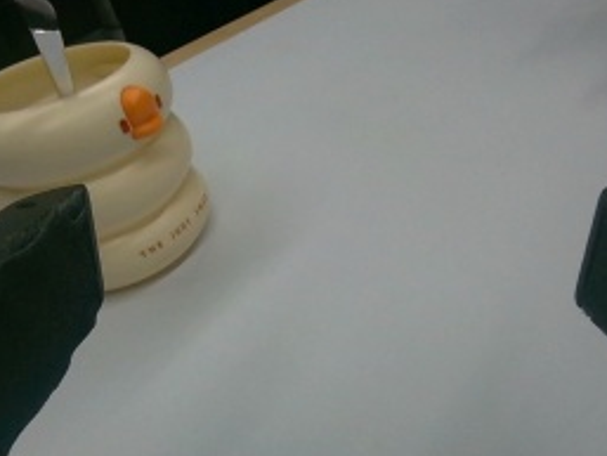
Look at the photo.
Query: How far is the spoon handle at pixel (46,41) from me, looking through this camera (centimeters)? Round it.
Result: around 19 centimeters
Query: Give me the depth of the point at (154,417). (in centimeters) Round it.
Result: around 20 centimeters
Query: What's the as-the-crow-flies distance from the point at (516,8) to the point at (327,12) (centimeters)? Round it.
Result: around 20 centimeters
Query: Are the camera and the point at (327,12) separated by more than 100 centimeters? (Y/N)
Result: N
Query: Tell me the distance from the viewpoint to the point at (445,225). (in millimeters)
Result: around 258 millimeters
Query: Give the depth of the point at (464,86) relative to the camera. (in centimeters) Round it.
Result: around 38 centimeters
